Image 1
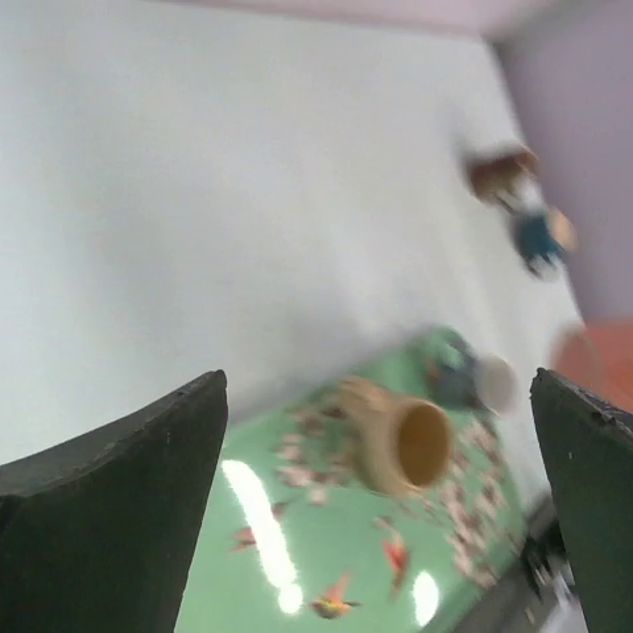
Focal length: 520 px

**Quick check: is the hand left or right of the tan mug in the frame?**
left

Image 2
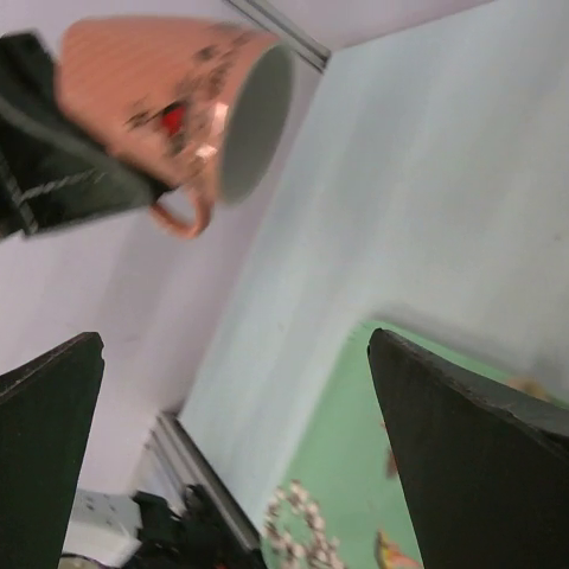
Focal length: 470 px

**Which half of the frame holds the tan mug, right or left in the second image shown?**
left

